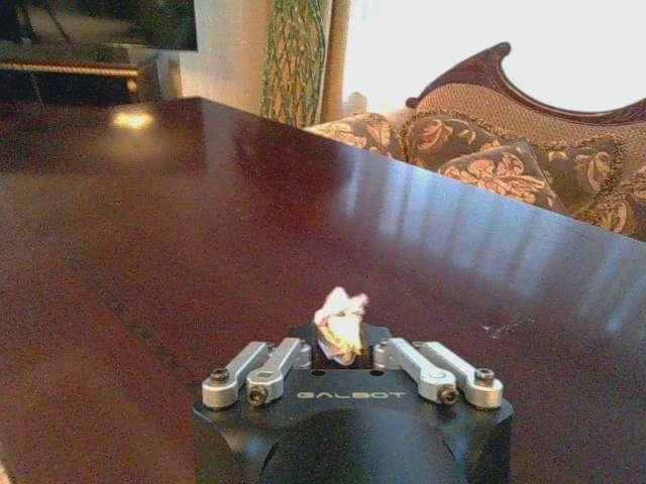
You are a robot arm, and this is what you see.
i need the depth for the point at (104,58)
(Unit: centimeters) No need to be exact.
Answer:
~205 cm.
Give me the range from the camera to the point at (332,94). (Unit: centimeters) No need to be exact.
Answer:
~255 cm.
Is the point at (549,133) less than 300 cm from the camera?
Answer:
Yes.
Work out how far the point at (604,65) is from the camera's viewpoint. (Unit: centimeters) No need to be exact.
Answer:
~129 cm.
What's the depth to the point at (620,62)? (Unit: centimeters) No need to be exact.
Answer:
~126 cm.
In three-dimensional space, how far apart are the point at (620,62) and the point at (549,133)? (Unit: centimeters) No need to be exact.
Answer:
~29 cm.
